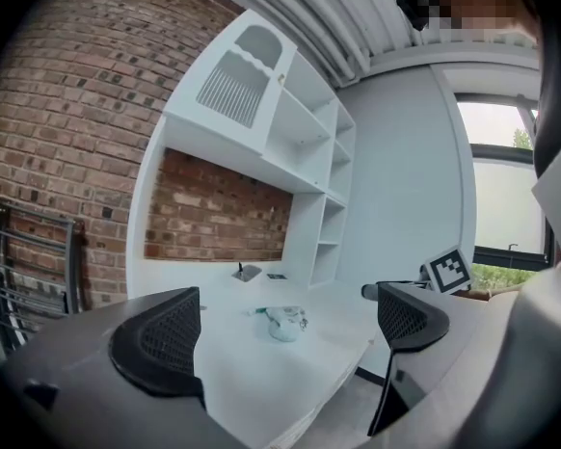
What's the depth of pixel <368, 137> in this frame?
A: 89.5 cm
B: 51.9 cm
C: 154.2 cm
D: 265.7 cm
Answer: A
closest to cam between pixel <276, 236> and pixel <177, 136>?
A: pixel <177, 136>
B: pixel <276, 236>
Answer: A
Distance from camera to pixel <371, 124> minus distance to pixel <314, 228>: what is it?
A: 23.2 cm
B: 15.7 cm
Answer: B
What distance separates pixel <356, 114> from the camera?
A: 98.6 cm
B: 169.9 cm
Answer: A
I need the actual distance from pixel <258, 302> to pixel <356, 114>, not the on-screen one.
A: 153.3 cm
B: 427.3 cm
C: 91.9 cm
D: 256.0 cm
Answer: A
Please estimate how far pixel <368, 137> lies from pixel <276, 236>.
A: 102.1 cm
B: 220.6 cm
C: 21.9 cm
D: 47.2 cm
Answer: A
